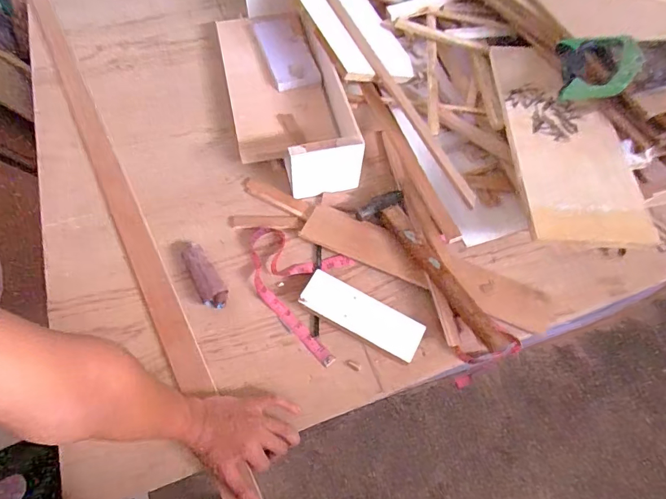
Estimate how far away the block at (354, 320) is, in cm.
65.5
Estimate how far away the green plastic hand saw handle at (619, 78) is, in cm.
67.1
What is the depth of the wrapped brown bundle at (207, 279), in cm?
68.0
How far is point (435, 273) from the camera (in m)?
0.66
